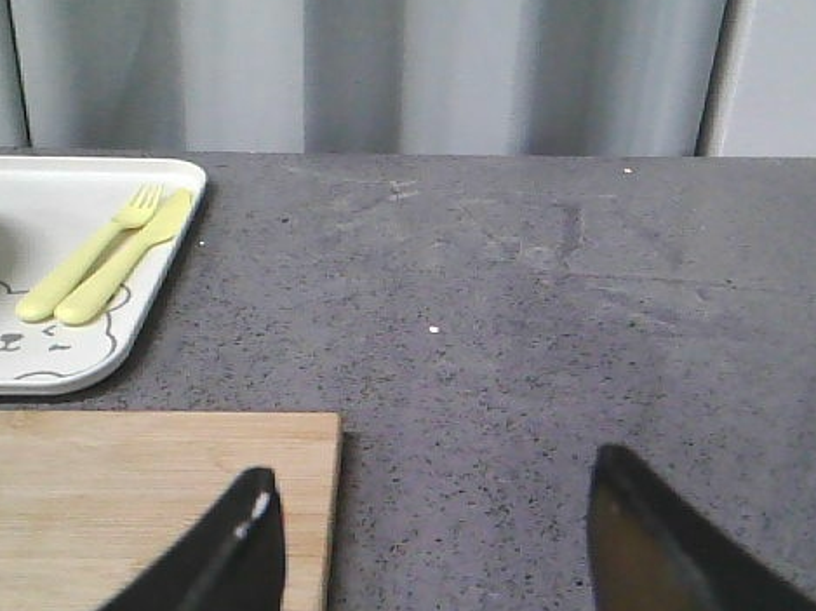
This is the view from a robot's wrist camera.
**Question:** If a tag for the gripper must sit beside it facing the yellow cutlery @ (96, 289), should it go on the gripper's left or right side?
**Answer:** left

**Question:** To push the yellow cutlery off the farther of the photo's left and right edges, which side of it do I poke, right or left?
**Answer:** left

